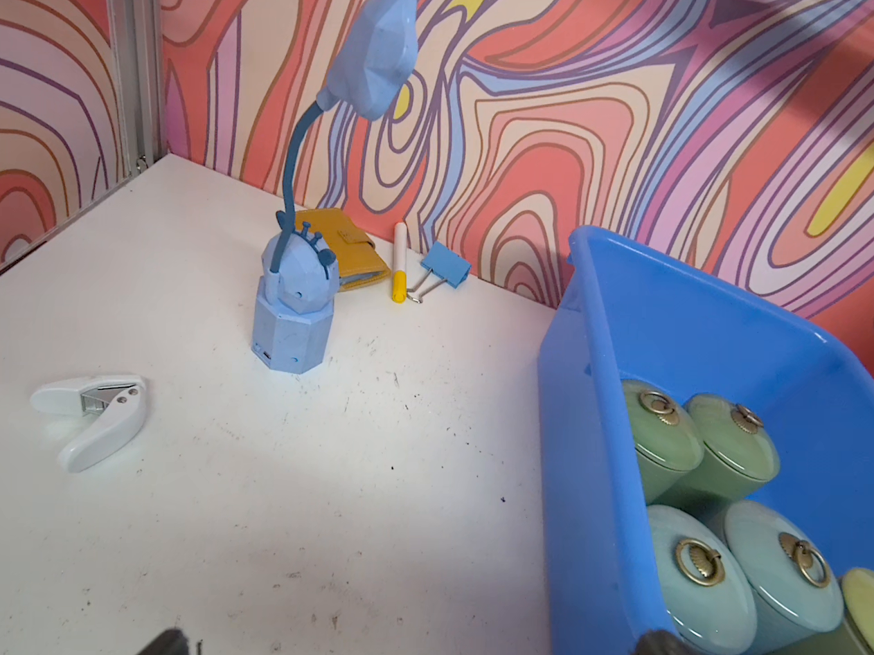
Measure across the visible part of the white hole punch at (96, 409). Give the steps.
Real span ≈ 4.9 cm
Edge pixels: (81, 377), (116, 451)
Span in the image = sqrt((116 - 81)^2 + (451 - 377)^2) = 82 px
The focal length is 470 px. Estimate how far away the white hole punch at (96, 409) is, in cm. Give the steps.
Distance from the camera = focal length * real span / span in the image = 470 * 4.9 / 82 = 28.1 cm
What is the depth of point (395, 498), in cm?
33.6
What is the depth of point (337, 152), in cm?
53.3
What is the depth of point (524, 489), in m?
0.382
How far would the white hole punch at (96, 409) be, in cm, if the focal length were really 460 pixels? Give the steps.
Distance from the camera = focal length * real span / span in the image = 460 * 4.9 / 82 = 27.5 cm
